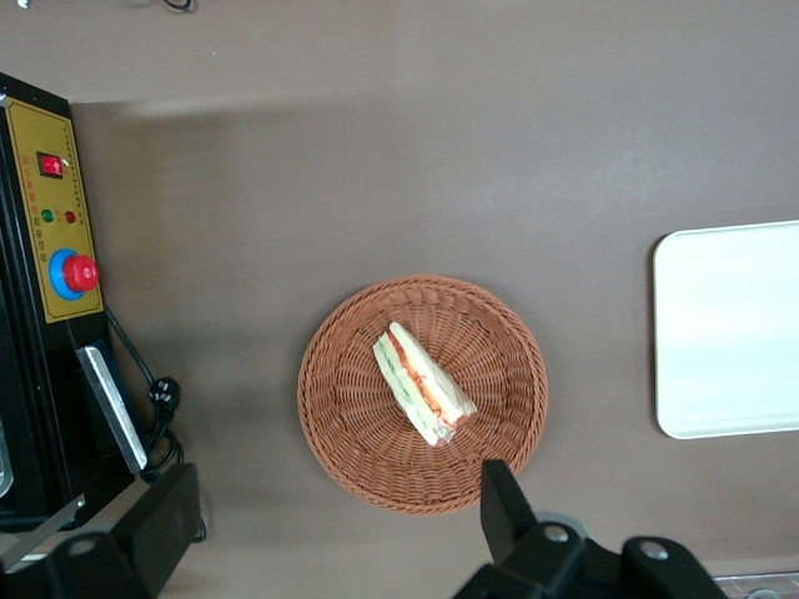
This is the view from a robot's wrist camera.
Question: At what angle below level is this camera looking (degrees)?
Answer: 83 deg

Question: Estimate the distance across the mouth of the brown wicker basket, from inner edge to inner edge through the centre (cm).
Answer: 27.3 cm

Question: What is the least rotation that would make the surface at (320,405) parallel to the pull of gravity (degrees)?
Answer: 31 deg

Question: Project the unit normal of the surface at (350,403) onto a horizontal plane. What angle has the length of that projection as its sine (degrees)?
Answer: 8 deg

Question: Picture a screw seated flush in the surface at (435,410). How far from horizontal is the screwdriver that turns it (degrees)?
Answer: 42 deg

